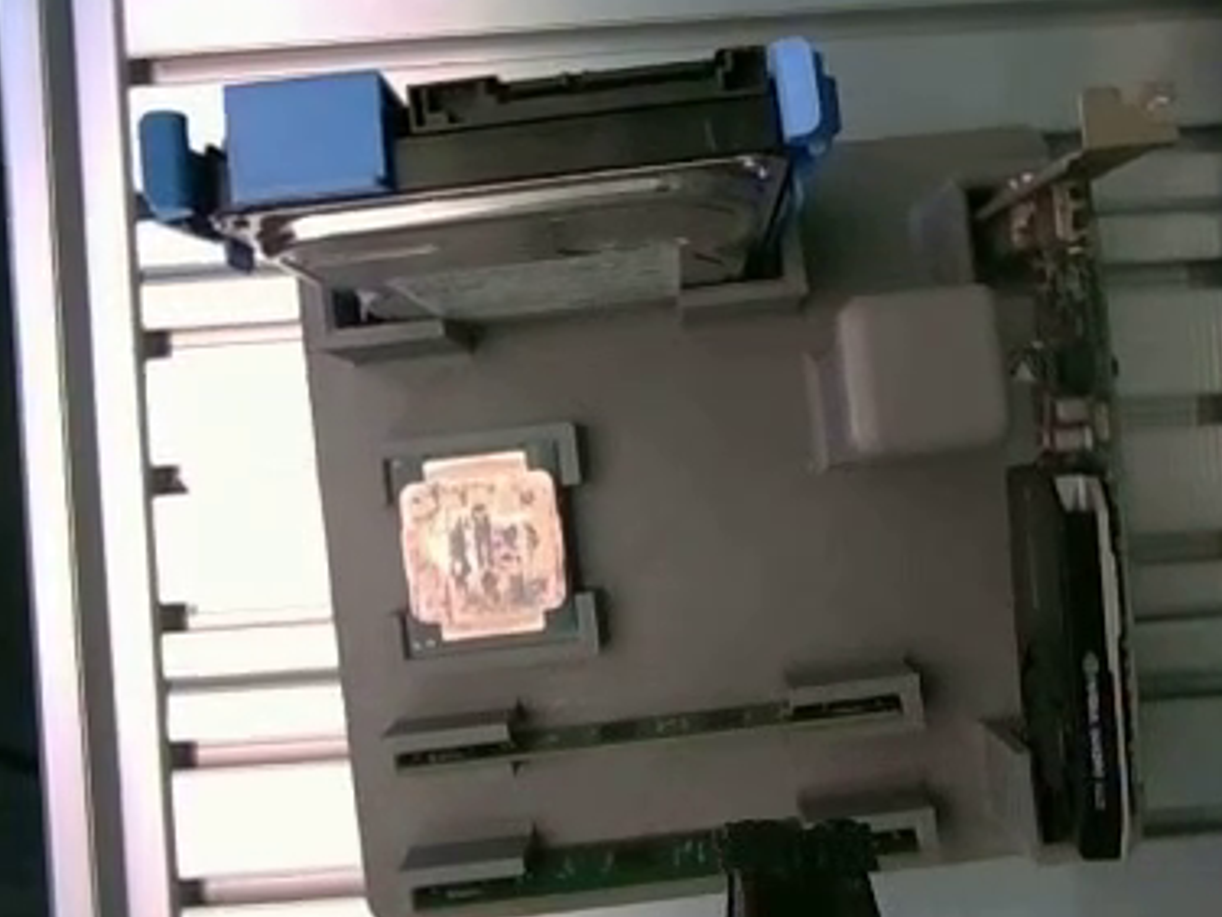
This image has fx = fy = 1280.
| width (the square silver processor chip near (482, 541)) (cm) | 4 |
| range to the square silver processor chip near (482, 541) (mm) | 347 |
